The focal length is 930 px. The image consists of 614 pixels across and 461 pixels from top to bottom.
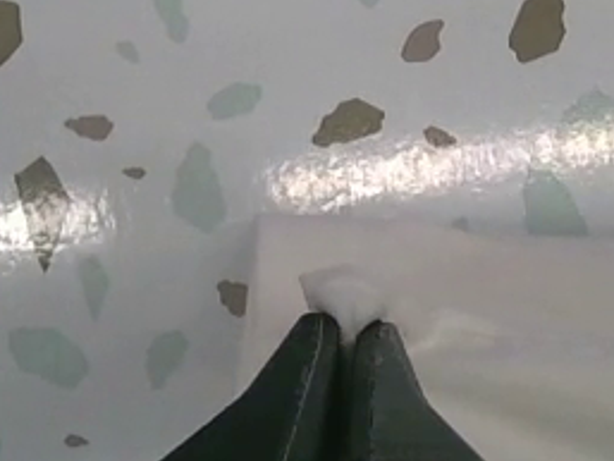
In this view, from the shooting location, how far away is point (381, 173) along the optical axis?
9.45 inches

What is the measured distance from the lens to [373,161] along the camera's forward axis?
0.24 meters

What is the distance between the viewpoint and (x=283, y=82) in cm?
24.0

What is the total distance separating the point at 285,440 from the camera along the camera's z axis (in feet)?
0.31

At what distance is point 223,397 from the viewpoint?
9.32 inches

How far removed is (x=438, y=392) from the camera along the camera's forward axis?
0.23 meters

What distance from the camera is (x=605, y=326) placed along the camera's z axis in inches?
9.38

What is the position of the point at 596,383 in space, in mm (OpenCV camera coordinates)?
(74, 39, 234)

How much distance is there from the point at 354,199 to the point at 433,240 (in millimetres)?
23

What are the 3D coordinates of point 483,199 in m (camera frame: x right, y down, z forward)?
(0.046, -0.008, 0.241)

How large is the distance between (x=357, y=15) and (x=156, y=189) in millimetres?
68

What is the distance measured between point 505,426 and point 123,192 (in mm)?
113

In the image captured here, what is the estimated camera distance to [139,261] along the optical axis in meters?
0.24

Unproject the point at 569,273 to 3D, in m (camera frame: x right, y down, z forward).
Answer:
(0.069, 0.011, 0.240)

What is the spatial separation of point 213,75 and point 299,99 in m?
0.02

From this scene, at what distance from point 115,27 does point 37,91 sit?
25 millimetres

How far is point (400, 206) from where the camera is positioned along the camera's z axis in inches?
9.45
